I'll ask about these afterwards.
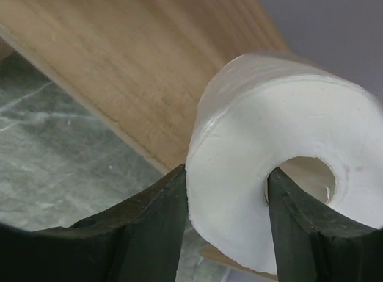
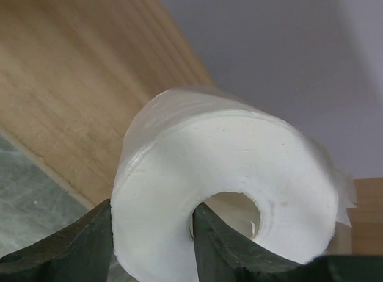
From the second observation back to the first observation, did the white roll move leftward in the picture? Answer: no
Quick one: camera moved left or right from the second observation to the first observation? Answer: left
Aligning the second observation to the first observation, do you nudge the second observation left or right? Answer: right
